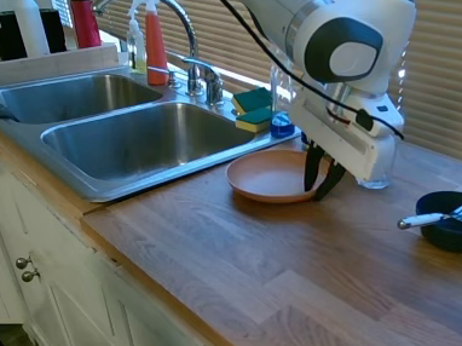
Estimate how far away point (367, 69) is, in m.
0.602
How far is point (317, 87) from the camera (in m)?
0.735
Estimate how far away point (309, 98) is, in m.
0.751
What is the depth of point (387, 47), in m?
0.614
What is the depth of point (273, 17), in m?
0.604
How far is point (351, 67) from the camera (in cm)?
58.6
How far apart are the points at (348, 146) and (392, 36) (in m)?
0.166
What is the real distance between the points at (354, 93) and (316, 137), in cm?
11.9
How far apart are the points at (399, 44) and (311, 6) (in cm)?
13.0
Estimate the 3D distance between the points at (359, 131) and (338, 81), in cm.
9.8
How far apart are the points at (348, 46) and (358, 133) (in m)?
0.142
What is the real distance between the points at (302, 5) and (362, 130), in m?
0.184
